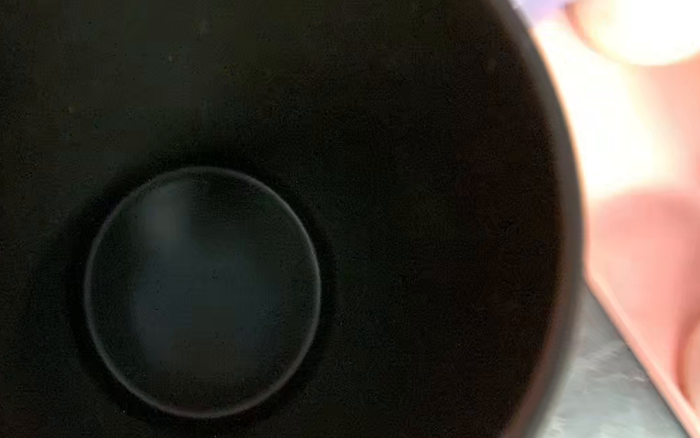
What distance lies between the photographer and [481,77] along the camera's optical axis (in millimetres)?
68

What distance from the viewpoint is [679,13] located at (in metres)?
0.276

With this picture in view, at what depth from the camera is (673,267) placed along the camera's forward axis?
29.1 cm

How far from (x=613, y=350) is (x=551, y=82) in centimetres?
24.8

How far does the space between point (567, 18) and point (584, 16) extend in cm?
1.6

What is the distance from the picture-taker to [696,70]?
1.090 ft

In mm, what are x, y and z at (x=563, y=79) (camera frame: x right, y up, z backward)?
(114, 72, -310)

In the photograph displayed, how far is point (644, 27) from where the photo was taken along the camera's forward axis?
289 mm

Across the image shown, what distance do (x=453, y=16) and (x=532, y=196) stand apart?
0.93 inches

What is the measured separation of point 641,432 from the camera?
263 mm

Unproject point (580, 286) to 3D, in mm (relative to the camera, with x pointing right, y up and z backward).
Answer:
(23, -7, -56)

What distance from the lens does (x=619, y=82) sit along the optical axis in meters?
0.318

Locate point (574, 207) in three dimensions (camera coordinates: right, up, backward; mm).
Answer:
(23, 1, -58)

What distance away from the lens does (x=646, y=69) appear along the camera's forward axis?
1.065ft

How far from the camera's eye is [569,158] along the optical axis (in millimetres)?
59
